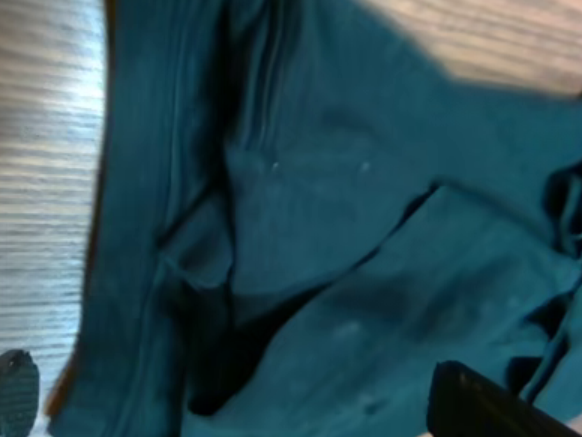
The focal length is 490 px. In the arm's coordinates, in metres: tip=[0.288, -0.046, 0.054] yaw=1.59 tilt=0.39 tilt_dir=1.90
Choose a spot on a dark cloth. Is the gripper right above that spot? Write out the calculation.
Dark cloth: at (377, 220)
Spot straight below the gripper: (164, 258)
Offset right in the picture ~ 0.075 m
Offset up in the picture ~ 0.003 m
Picture right, in the arm's axes = (cos(yaw), sin(yaw)) = (cos(1.59), sin(1.59)) = (-0.019, 1.000)
Picture up, in the arm's axes = (-sin(yaw), cos(yaw)) = (-1.000, -0.019)
Move = offset right * picture right + offset up * picture up = 0.075 * (-0.019, 1.000) + 0.003 * (-1.000, -0.019) = (-0.004, 0.075) m
Goal = tip + move = (0.288, -0.046) + (-0.004, 0.075) = (0.284, 0.029) m
Length of the move = sqrt((-0.004)**2 + 0.075**2) = 0.075 m
Lined up (within 0.02 m)? 0.075 >= 0.02, so no
